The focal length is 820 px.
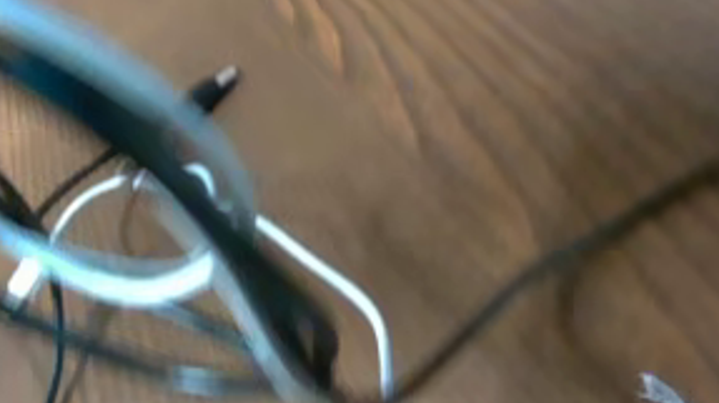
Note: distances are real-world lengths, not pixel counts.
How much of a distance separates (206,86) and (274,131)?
0.225 feet

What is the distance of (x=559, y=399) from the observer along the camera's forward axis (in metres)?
0.24

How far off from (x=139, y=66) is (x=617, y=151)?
0.940 feet

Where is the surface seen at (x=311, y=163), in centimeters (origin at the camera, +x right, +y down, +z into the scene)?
(-2.1, -1.6, 35.0)

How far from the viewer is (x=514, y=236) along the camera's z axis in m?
0.28

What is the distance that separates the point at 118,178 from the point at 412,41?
159 millimetres

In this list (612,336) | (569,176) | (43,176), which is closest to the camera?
(612,336)

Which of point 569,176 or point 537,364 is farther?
point 569,176

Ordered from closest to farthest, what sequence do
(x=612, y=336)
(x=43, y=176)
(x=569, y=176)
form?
(x=612, y=336) < (x=569, y=176) < (x=43, y=176)

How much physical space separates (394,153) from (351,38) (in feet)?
0.29

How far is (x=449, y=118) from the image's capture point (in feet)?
1.09

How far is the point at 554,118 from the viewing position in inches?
12.28

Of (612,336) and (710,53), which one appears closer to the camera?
(612,336)

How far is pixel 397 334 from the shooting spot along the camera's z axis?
27.7 centimetres

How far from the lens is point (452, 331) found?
0.27m

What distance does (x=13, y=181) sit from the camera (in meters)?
0.44

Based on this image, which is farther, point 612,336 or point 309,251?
point 309,251

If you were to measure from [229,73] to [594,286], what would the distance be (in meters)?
0.23

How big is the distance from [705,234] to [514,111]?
0.293ft

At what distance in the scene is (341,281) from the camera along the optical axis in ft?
0.99

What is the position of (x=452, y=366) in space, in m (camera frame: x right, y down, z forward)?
(0.028, 0.052, 0.261)

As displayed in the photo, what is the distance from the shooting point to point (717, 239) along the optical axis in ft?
0.84

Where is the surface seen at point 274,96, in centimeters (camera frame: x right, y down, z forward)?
(-4.2, -5.1, 39.2)
